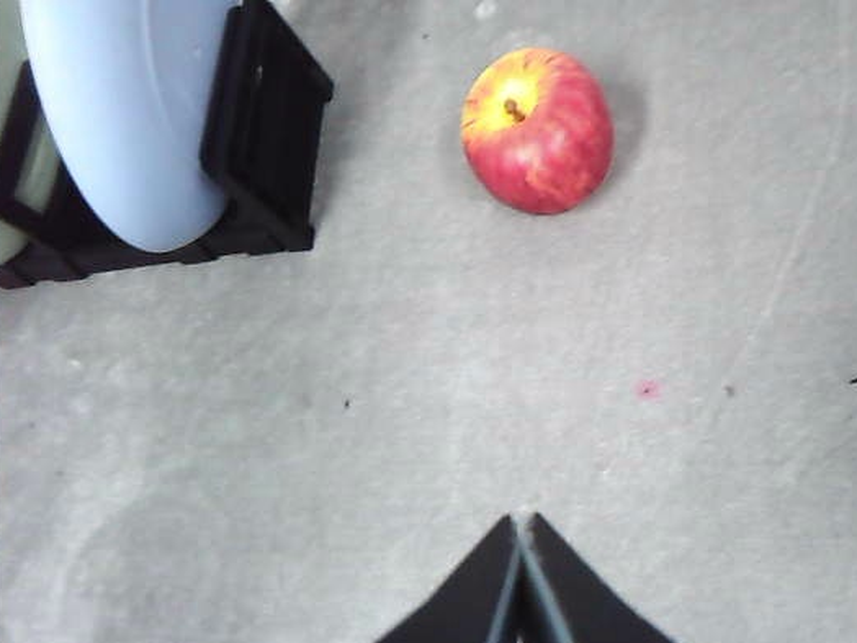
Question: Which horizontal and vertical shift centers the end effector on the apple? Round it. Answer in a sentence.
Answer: Lining the jaws up with the apple requires a translation of 1cm to the right and 7cm up.

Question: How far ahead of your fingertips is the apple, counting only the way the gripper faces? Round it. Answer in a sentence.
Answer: To be level with the apple, the gripper must still advance 25cm.

